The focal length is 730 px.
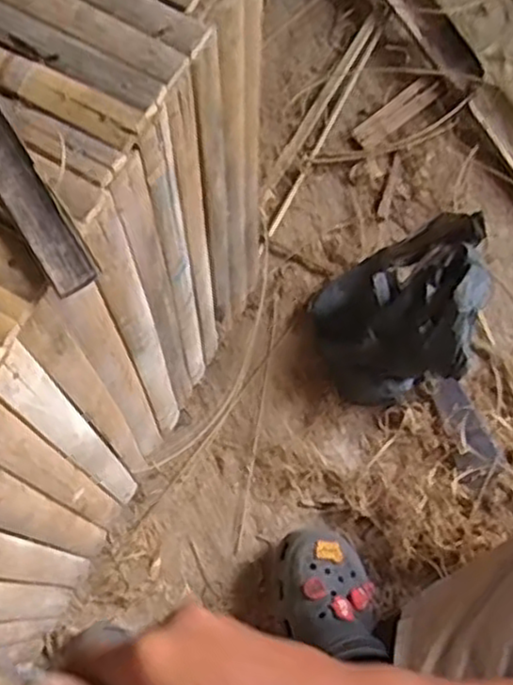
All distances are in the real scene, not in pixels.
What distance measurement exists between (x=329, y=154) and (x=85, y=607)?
597 millimetres

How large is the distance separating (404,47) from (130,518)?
0.66m

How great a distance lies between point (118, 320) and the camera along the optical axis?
1.568 feet

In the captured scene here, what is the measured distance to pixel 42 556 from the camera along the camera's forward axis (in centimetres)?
54.3

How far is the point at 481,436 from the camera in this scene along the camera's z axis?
78.5 centimetres

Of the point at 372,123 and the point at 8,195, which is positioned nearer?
the point at 8,195

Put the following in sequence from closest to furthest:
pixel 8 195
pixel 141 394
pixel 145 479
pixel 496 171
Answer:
pixel 8 195, pixel 141 394, pixel 145 479, pixel 496 171

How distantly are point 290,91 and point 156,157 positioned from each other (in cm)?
58.1

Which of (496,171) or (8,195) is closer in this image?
(8,195)

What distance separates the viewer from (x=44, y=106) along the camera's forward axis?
396 millimetres

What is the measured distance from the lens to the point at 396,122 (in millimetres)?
939

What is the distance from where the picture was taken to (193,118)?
1.473ft

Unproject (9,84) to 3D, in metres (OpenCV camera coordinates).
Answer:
(-0.129, -0.130, 0.400)

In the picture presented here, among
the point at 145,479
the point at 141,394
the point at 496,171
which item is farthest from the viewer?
the point at 496,171

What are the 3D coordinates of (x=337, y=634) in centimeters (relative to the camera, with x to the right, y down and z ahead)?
(7.6, 27.4, 64.5)

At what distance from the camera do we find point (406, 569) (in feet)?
2.46

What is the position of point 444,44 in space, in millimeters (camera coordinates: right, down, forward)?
(224, -346, 961)

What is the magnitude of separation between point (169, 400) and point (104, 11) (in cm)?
36.6

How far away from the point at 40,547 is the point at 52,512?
0.04m

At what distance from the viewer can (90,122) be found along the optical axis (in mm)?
393

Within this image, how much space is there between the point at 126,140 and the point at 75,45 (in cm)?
6.3

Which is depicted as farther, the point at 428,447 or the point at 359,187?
the point at 359,187

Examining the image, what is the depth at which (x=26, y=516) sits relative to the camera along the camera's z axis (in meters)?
0.47
